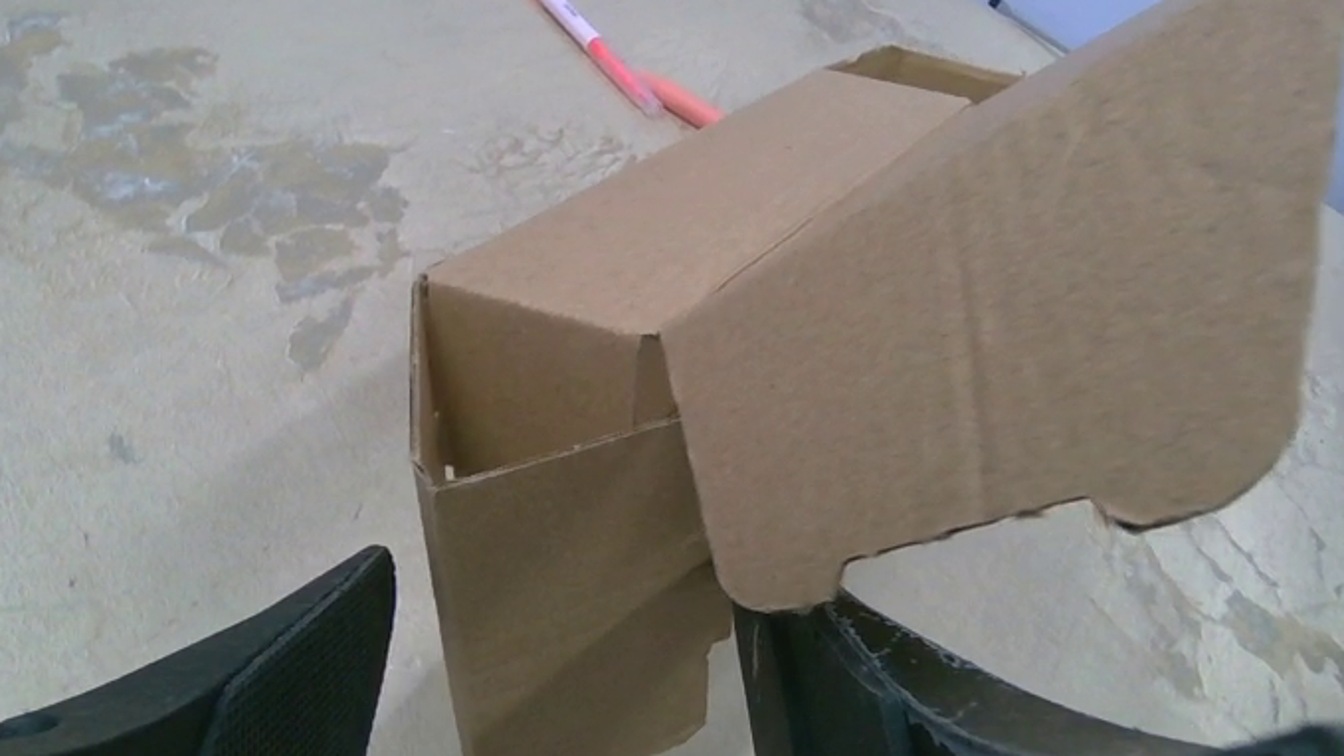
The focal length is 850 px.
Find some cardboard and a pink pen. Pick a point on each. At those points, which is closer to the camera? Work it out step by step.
Cardboard: pixel (889, 323), depth ≈ 9.0 cm
Pink pen: pixel (553, 0), depth ≈ 42.4 cm
Compare the depths: 9.0 < 42.4
Closer: cardboard
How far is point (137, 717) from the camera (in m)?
0.07
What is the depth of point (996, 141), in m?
0.08
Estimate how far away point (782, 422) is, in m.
0.10
